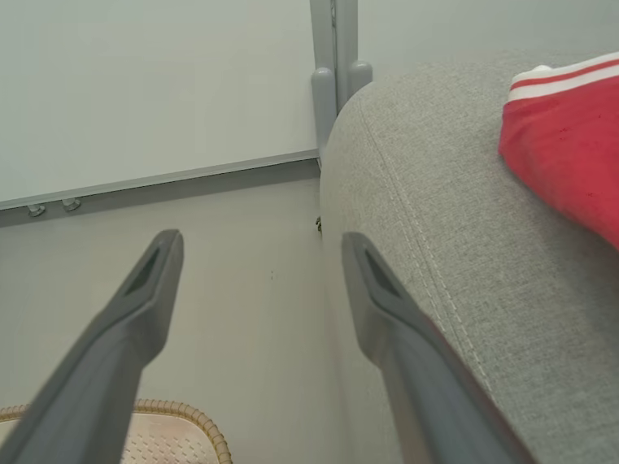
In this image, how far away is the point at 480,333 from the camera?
0.191 meters

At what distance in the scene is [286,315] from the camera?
61.0 centimetres

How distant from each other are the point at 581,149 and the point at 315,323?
46.3 cm

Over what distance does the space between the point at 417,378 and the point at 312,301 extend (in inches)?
21.86

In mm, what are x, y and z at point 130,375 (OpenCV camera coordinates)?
(-35, 29, 75)

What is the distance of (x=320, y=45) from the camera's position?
677 mm

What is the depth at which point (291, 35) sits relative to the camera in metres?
0.659

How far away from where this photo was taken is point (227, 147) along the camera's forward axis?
0.777m

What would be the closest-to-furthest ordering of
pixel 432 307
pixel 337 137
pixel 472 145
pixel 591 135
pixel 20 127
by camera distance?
pixel 591 135, pixel 432 307, pixel 472 145, pixel 337 137, pixel 20 127

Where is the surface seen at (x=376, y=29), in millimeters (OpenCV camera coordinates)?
(112, -340, 672)

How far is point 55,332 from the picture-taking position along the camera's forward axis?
61.5cm

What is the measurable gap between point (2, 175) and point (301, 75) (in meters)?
0.650

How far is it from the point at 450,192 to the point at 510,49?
199 mm

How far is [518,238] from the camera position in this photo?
0.211 m

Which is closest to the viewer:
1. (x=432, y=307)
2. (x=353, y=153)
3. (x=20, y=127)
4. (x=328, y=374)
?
(x=432, y=307)

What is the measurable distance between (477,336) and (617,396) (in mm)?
50

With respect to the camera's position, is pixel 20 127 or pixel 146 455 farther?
pixel 20 127

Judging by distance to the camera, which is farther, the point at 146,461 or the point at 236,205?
the point at 236,205

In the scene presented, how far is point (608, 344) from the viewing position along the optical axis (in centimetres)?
16.6

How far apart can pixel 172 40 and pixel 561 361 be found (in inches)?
26.63

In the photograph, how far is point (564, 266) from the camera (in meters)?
0.193

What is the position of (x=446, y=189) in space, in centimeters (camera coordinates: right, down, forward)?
(8.2, -2.6, 25.3)

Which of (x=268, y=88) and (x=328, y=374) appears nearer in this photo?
(x=328, y=374)
